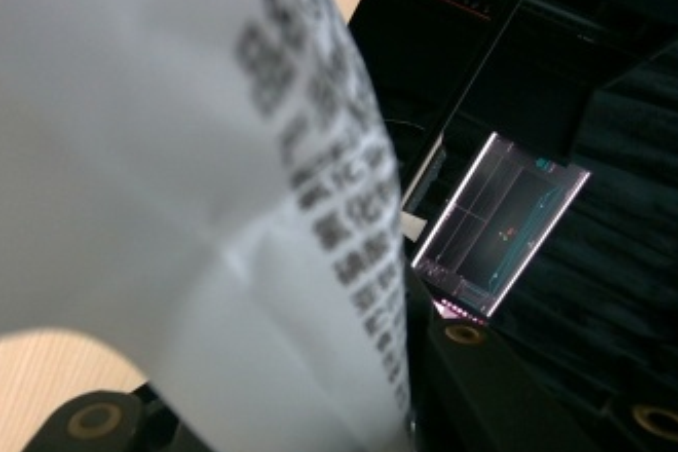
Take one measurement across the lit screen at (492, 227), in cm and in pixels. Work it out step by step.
Actual size ≈ 33.1 cm
Opposite edges: (450, 198), (532, 255)
Size in the image = √((532 - 450)² + (255 - 198)²) = 100 px
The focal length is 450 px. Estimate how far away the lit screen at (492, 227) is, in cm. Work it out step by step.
Depth = focal length · actual size / size in the image = 450 · 33.1 / 100 = 148.9 cm
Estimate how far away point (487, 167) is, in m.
1.425
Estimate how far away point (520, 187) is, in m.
1.428
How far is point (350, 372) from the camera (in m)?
0.064
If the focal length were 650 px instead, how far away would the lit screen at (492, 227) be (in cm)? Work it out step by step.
Depth = focal length · actual size / size in the image = 650 · 33.1 / 100 = 215.2 cm
